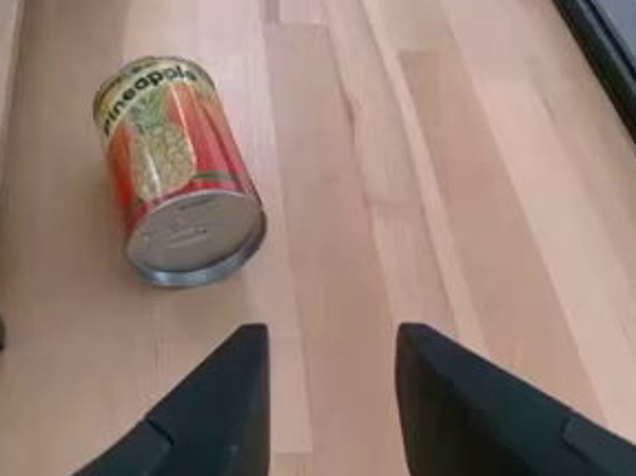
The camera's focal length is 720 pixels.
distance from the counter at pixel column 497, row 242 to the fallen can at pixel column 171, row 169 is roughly 19.1 cm
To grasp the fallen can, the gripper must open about 6.2 cm.
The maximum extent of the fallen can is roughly 11.7 cm.
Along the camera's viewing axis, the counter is 40.1 cm out.
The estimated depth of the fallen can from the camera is 32.0 cm.
